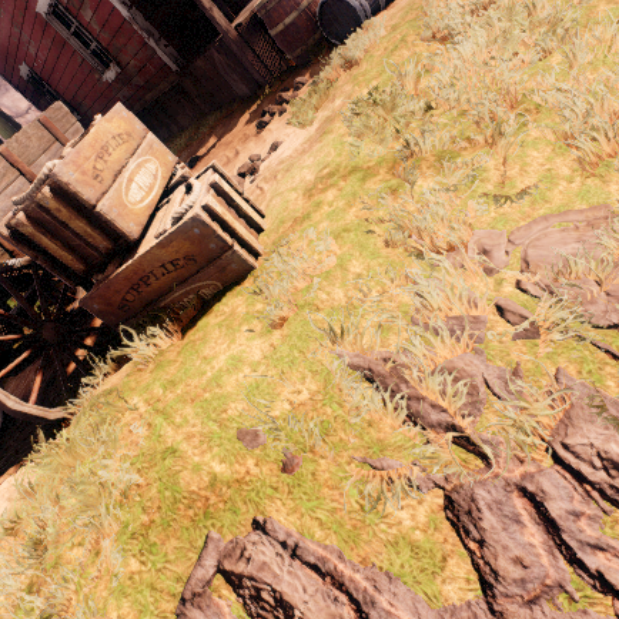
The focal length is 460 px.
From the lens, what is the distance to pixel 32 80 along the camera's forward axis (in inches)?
424

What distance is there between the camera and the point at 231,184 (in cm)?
290

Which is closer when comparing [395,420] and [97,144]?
[395,420]

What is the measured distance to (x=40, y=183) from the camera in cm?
245

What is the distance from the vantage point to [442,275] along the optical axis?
75.4 inches

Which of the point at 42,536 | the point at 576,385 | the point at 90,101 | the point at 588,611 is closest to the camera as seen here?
the point at 588,611

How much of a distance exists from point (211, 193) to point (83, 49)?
25.7ft

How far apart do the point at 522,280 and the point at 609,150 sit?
0.80 metres

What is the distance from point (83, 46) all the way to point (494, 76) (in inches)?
337

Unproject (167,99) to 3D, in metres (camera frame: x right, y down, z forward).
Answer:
(-2.72, -4.03, 8.13)

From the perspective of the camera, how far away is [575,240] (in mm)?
2019

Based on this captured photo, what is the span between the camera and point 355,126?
2.92m

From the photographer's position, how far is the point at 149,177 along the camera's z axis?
2.98m

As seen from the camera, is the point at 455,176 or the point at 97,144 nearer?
the point at 455,176

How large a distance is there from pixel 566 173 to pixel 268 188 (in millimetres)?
1904

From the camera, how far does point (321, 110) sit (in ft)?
12.5

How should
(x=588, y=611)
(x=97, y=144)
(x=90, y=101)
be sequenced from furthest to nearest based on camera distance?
(x=90, y=101)
(x=97, y=144)
(x=588, y=611)

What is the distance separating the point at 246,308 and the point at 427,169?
4.26 feet

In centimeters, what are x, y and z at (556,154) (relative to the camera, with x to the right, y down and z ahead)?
(121, -77, 226)

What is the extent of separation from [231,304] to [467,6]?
2.78 m

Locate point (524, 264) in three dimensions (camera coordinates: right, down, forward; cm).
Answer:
(92, -21, 203)

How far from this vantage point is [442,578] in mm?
1579
